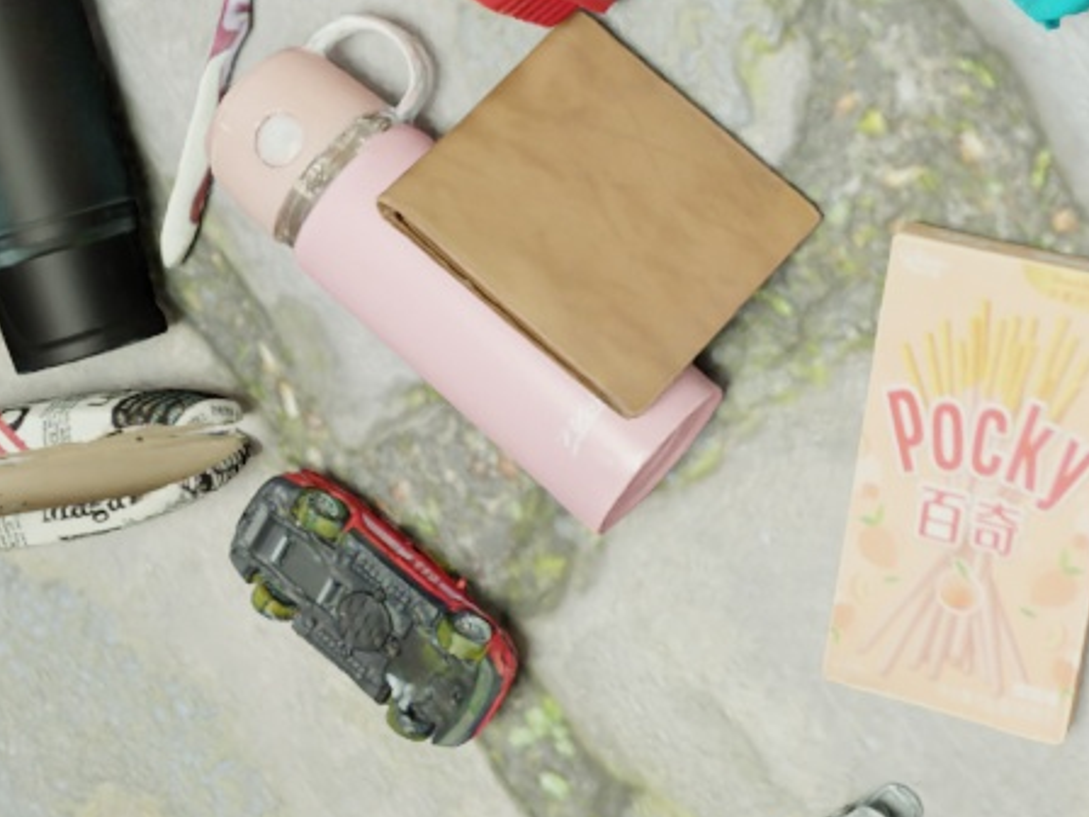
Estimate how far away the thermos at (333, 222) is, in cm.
77.5
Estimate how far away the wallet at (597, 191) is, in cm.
74.4
